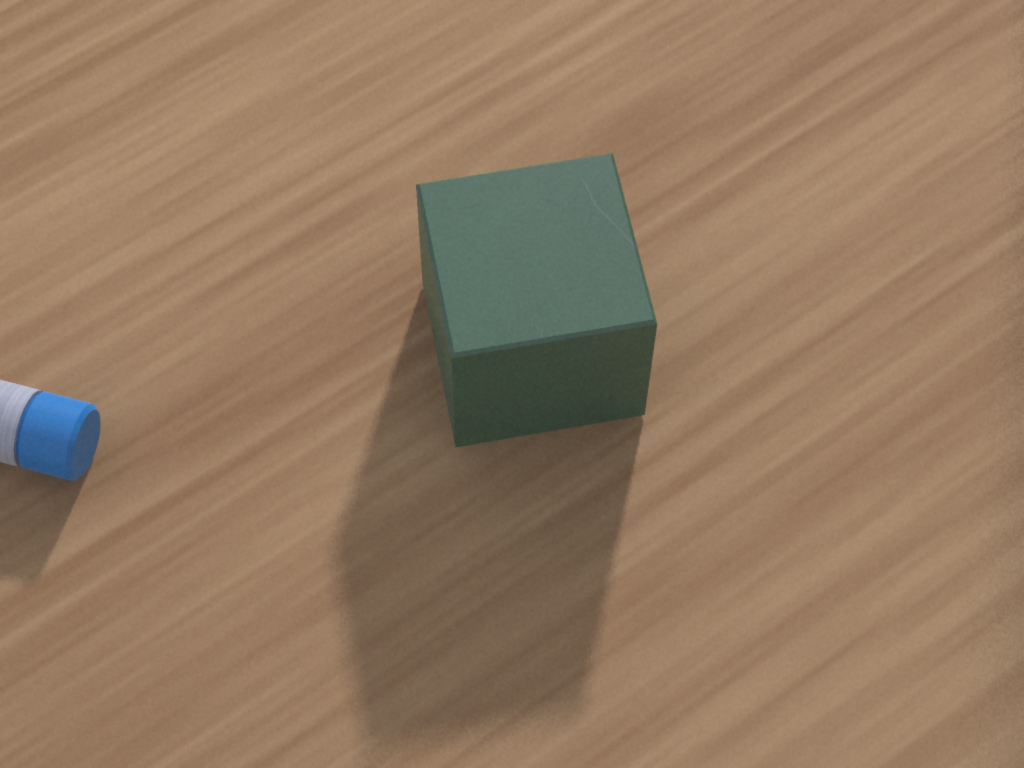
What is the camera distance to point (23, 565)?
41.4 cm

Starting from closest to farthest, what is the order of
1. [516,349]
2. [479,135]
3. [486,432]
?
1. [516,349]
2. [486,432]
3. [479,135]

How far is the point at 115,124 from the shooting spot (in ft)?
1.52

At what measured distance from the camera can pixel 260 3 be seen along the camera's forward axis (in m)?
0.48

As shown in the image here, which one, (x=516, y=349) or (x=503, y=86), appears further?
(x=503, y=86)

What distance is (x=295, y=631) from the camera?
0.41m

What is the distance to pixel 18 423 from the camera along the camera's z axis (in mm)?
412

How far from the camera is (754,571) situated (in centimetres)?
41.4

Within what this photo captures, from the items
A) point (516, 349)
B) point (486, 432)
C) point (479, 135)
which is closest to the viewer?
point (516, 349)

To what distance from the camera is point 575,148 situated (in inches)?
18.21

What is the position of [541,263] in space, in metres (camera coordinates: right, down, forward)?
(0.006, -0.024, 0.401)

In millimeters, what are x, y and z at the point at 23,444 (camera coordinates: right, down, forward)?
(-99, 12, 412)

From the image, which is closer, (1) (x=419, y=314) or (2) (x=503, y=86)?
(1) (x=419, y=314)

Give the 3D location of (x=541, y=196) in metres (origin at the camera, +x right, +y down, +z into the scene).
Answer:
(0.006, -0.038, 0.408)

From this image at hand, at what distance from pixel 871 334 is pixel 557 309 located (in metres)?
0.08

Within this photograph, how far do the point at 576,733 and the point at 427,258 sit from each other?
10.0cm

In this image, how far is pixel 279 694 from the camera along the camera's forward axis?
0.40m

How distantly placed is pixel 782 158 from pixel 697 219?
0.03 metres

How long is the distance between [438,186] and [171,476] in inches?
3.25

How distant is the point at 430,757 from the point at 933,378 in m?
0.14

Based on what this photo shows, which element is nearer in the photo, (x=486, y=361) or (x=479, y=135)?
(x=486, y=361)

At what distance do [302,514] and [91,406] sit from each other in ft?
0.16

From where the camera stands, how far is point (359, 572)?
1.358 feet
